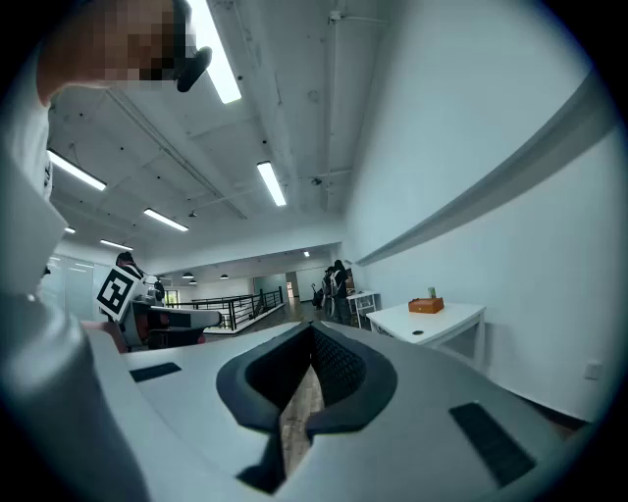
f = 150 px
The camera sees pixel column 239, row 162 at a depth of 235 centimeters.
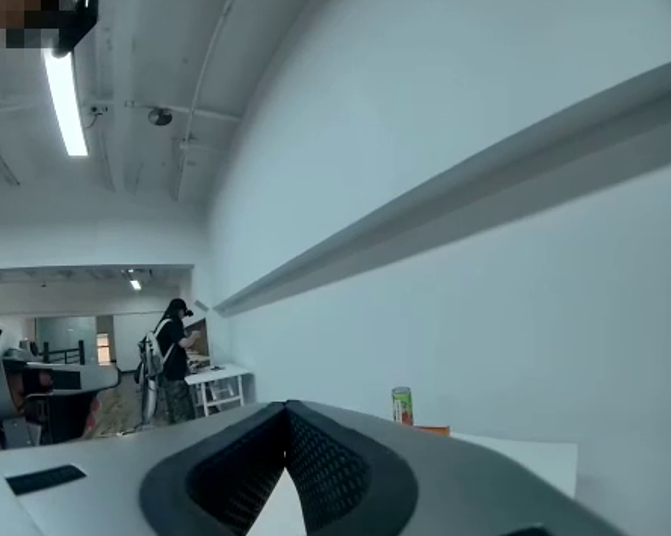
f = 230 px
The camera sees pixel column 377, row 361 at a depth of 96 centimeters.
